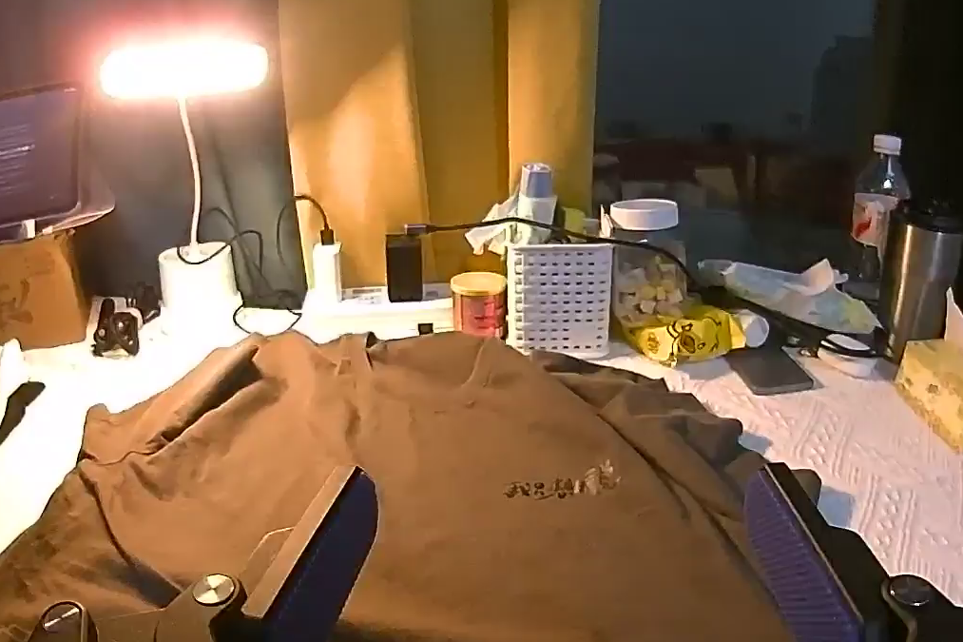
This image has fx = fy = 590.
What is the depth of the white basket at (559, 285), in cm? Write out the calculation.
True size: about 9.1 cm
Edges: (509, 300), (610, 300)
Size in pixels = 610 - 509 = 101 px
Depth = focal length * true size / size in pixels = 590 * 9.1 / 101 = 53.2 cm
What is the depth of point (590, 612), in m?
0.28
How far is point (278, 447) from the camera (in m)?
0.39
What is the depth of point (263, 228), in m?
0.59
